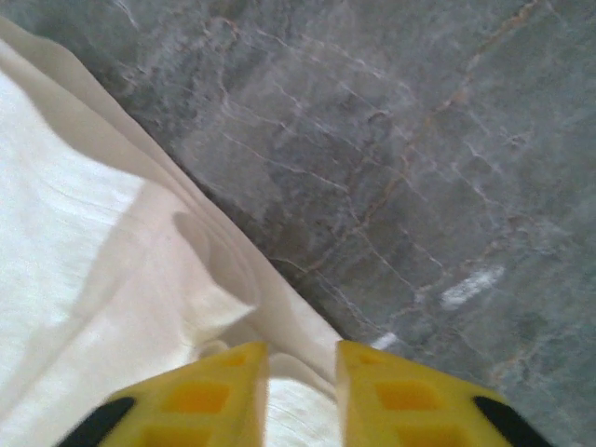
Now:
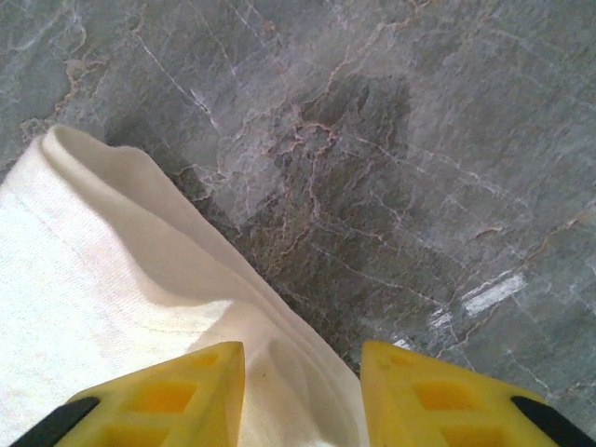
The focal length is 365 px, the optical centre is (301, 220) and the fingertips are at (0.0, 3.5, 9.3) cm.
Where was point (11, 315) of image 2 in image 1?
out of view
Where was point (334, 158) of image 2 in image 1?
[240, 51]
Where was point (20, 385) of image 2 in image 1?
out of view
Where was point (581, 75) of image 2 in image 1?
out of view
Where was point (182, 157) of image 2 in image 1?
[105, 55]
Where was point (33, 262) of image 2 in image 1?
out of view
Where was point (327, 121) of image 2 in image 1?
[230, 16]
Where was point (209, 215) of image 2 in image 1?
[132, 110]
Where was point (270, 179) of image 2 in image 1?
[185, 73]
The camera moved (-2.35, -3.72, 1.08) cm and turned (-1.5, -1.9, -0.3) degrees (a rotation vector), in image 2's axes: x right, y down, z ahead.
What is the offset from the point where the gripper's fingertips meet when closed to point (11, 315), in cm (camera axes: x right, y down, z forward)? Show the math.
Match in image 1: out of view, so can't triangulate
Depth by eye ~ 10.7 cm
Right of the camera = (x - centre x) * depth / focal length = (11 - 301) * 10.7 / 365 = -8.5 cm
Down from the camera = (y - centre y) * depth / focal length = (315 - 220) * 10.7 / 365 = 2.8 cm
Offset = (right, down, depth) - fingertips = (-8.5, 2.8, 10.7) - (0.0, 3.5, 9.3) = (-8.5, -0.7, 1.4) cm
Is that point where the fingertips would close? no
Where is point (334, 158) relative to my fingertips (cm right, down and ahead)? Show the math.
Match in image 1: (240, 51)
Lens distortion: small
Corrected for the turn = (240, 51) rotated by (1.5, 1.9, 0.3) degrees = (253, 40)
Parallax in y = 40 - 158 = -118 px
Pixels from centre = 40 - 220 = -180 px
Depth = (focal length * move down - pixels from centre * move ahead) / parallax = (365 * (-3.72) - (-180) * 1.08) / (-118) = (-1357.8 - (-194.4)) / (-118) = -1163.4 / (-118) = 9.9 cm
Right of the camera = (x - centre x) * depth / focal length = (334 - 301) * 9.9 / 365 = 0.9 cm
Down from the camera = (y - centre y) * depth / focal length = (158 - 220) * 9.9 / 365 = -1.7 cm
Offset = (right, down, depth) - fingertips = (0.9, -1.7, 9.9) - (0.0, 3.5, 9.3) = (0.9, -5.2, 0.6) cm
Is that point where the fingertips would close? no
